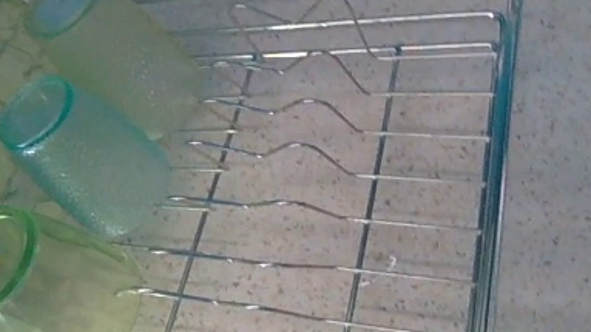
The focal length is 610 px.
In top-left-origin pixel coordinates, would checking whether the y of the teal cup located at <82, 158> is below the y of the green cup located at <36, 278> numerically return true?
yes
If you stood in front of the camera looking at it, would the teal cup located at <82, 158> be on your right?
yes
To drag a selection box from the center of the teal cup located at <82, 158> to the center of the green cup located at <36, 278> in top-origin pixel coordinates, would the y displacement be negative or positive?
positive
